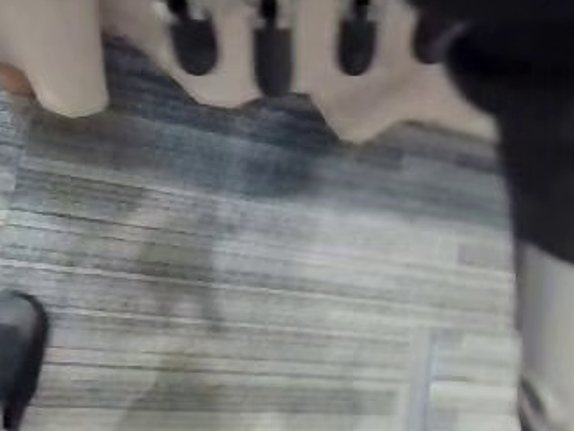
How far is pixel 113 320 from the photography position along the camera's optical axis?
0.56 meters

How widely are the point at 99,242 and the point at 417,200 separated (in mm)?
365

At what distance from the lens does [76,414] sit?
548 millimetres

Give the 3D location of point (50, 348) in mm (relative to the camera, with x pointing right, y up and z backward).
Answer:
(-225, -125, -540)

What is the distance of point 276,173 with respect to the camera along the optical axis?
23.53 inches

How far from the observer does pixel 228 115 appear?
0.58m

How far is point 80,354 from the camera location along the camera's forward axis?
547mm

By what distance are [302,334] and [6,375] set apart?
0.939 ft

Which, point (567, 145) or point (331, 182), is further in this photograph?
point (331, 182)

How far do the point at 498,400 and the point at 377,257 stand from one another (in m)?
0.25

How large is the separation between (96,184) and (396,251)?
1.132 feet

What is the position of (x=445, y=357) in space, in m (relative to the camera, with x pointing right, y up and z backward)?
(0.196, -0.172, -0.667)

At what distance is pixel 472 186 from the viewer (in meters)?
0.68

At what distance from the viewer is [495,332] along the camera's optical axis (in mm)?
689

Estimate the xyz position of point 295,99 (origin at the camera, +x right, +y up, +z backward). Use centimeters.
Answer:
(1.1, 13.2, -60.0)

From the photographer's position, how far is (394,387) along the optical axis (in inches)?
25.42

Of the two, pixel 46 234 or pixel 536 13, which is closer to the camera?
pixel 536 13

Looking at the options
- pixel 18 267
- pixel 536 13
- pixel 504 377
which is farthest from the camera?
pixel 504 377

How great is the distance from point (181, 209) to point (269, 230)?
9.9 cm

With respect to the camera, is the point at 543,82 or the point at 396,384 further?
the point at 396,384

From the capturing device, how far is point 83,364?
549mm

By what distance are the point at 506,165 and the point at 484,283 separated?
66.6 centimetres

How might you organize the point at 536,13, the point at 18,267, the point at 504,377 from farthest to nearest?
1. the point at 504,377
2. the point at 18,267
3. the point at 536,13
